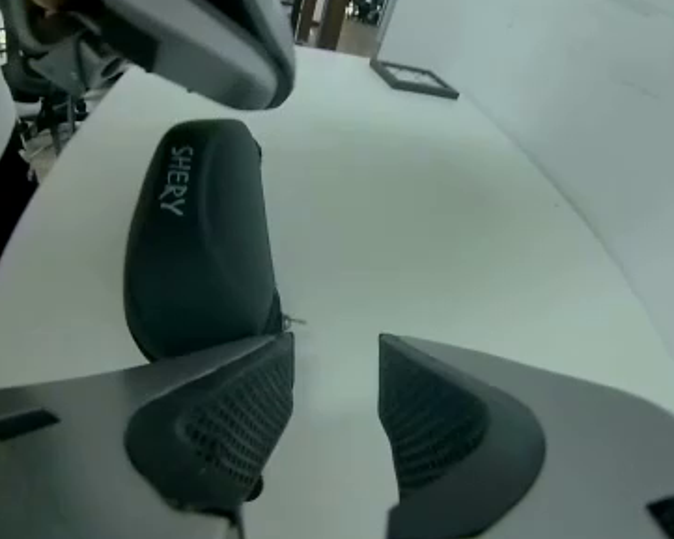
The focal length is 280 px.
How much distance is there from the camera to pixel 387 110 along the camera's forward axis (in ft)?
1.156

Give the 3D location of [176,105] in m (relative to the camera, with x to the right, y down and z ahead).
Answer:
(-0.185, -0.177, 0.255)

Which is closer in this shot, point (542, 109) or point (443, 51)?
point (542, 109)

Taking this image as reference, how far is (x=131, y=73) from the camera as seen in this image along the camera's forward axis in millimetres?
274

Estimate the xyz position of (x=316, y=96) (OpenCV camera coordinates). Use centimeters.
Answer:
(-2.9, -23.4, 33.2)

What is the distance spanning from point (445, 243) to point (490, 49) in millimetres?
474

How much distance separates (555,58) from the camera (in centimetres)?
28.6

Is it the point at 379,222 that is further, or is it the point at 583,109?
the point at 583,109

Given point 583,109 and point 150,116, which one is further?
point 583,109

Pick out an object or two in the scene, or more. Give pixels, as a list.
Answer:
- glasses case [195, 235]

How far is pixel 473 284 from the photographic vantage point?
8.55 inches

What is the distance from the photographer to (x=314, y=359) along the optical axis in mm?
162

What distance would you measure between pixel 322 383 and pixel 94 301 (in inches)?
5.54

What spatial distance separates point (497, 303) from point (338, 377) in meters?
0.140

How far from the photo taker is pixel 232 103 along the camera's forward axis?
92mm

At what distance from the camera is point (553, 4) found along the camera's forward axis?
9.76 inches

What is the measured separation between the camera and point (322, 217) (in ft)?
0.724

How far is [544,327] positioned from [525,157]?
0.311m
